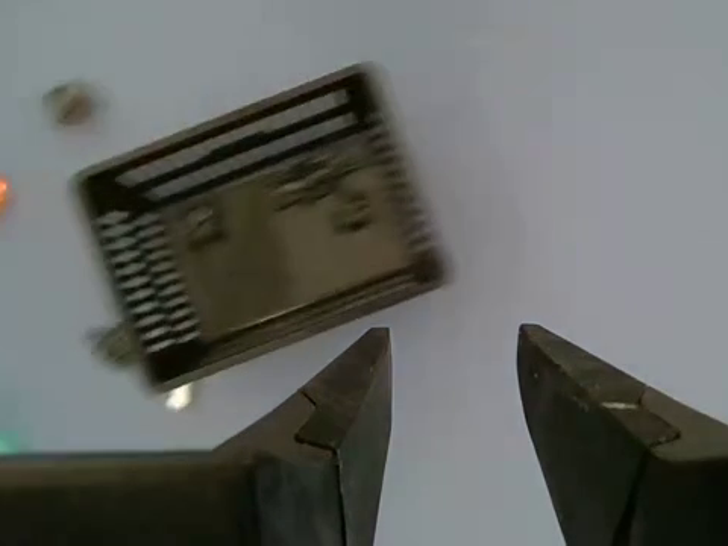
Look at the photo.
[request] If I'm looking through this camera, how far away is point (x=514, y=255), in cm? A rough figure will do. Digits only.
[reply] 28
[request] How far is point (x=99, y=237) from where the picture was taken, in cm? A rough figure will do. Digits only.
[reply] 24
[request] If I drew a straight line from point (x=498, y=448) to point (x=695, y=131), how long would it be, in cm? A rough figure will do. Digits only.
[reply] 21
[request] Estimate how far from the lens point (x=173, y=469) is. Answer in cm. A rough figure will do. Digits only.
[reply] 4
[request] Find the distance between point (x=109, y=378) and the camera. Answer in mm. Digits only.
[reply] 298
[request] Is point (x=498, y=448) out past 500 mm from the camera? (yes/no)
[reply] No.
